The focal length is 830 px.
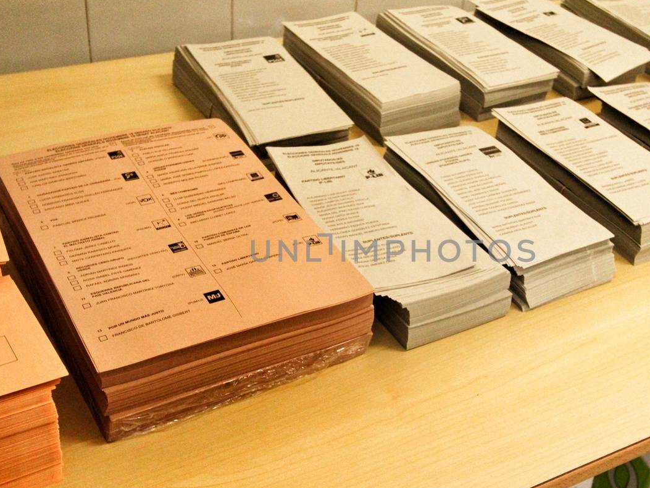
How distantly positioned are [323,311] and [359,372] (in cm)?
10

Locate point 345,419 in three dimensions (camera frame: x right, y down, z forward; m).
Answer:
(0.02, 0.18, 0.84)

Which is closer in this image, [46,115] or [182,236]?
[182,236]

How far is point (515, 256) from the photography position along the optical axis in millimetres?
969

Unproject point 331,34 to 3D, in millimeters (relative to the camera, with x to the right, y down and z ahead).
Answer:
(11, -351, 1396)

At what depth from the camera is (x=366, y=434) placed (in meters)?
0.83

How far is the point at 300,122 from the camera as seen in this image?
46.0 inches

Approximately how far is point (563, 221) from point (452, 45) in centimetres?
48

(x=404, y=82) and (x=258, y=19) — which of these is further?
(x=258, y=19)

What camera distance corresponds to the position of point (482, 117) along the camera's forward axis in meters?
1.35

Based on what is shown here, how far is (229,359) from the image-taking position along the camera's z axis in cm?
81

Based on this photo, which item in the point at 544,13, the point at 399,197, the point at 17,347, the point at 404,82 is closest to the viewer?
the point at 17,347

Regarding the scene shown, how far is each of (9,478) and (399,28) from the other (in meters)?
1.01

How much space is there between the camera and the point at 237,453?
2.62 feet

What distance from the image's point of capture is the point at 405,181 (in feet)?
3.65

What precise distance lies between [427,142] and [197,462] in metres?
0.58

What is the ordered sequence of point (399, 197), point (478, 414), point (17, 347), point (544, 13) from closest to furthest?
point (17, 347) → point (478, 414) → point (399, 197) → point (544, 13)

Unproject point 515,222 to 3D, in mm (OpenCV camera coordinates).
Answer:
(240, -28, 1025)

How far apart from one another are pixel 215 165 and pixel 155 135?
0.10m

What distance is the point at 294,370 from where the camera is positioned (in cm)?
88

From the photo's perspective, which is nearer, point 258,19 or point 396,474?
point 396,474

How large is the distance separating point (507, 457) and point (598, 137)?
1.92 ft

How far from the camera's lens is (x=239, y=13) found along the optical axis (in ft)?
5.19
